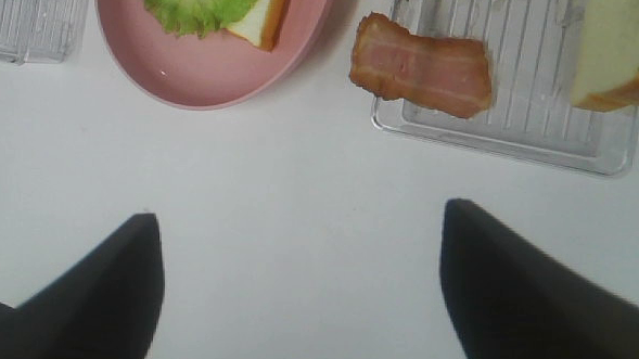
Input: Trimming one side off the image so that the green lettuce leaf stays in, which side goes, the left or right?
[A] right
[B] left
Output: [A]
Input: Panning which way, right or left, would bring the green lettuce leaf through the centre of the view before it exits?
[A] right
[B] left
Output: [B]
